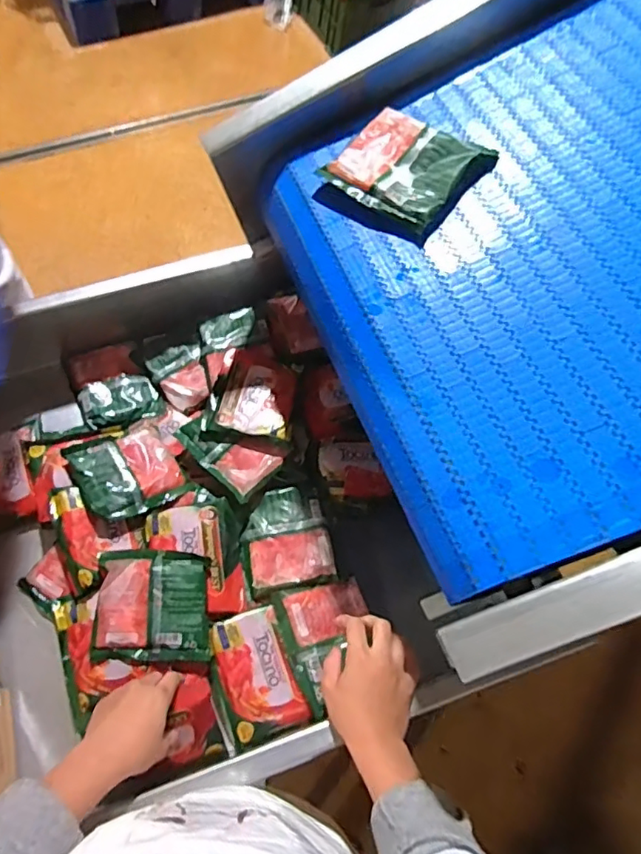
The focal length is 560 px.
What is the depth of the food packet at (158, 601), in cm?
72.0
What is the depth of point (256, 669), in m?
0.67
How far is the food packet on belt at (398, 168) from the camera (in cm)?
61.8
